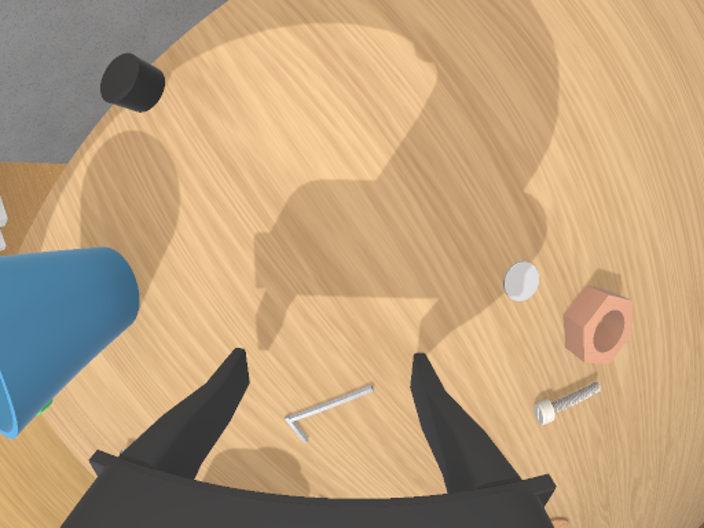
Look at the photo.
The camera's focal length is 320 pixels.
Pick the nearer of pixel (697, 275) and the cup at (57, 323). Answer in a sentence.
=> The cup at (57, 323) is nearer.
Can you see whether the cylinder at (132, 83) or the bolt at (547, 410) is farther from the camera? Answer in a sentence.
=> The bolt is further away.
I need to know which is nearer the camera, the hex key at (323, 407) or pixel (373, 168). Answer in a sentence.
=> It's pixel (373, 168).
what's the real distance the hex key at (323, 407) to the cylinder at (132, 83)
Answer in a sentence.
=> It comes to 190 mm.
